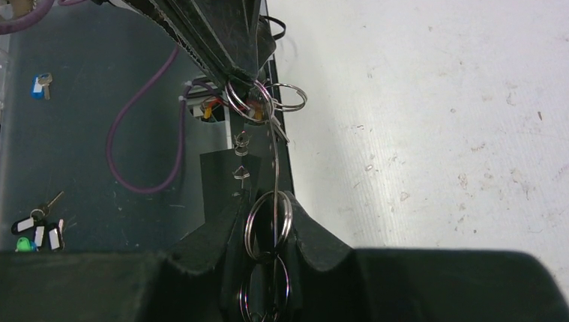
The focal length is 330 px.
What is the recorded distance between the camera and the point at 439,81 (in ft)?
1.579

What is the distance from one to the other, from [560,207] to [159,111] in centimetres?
58.0

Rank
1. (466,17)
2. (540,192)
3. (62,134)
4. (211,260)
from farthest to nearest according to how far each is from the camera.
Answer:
(62,134) > (466,17) > (540,192) > (211,260)

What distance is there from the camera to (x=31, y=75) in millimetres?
576

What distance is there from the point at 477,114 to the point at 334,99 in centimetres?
19.9

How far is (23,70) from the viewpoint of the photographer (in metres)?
0.582

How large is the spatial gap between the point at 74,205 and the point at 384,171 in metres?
0.482

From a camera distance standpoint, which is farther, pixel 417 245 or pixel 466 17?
pixel 466 17

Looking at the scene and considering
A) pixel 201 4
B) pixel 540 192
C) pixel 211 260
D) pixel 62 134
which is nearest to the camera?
pixel 211 260

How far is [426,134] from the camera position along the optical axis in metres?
0.465

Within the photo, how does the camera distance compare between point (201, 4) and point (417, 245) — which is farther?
point (417, 245)

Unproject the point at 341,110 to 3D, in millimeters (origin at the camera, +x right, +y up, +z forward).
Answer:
(85, 76, 490)

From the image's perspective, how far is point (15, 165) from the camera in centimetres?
53.7

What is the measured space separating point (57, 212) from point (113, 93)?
216 mm

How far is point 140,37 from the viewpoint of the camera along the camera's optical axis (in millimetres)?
565

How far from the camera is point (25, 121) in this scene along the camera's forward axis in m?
0.555

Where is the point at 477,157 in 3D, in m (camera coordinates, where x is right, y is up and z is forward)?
(0.261, 0.005, 0.449)

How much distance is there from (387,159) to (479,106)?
150 millimetres

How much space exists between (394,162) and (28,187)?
0.589 meters

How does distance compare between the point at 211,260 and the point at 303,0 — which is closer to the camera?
the point at 211,260

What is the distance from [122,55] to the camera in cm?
56.1

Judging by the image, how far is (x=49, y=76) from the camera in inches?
22.43

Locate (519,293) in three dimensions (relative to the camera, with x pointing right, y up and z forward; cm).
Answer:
(2.3, -1.3, 3.2)
